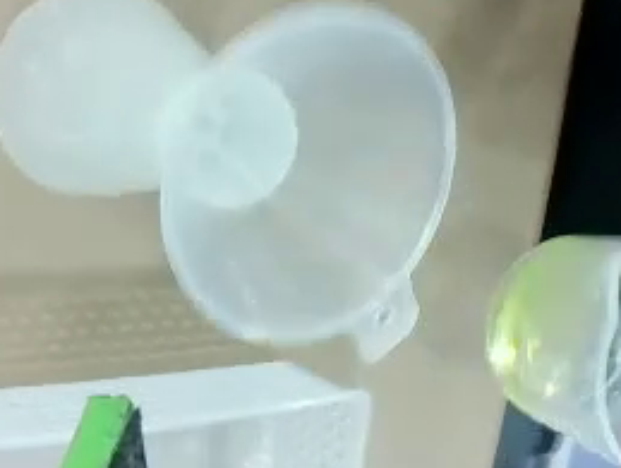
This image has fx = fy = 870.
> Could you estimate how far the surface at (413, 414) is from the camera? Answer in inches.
Looks like 23.2in.
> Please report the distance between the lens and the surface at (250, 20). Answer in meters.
It's roughly 0.454m from the lens.
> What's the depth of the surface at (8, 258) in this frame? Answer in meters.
It's 0.418m away.
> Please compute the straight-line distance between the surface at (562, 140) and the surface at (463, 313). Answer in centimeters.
Straight line: 16.2cm.
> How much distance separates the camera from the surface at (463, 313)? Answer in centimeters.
Its depth is about 59.1cm.
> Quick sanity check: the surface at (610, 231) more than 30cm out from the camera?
yep
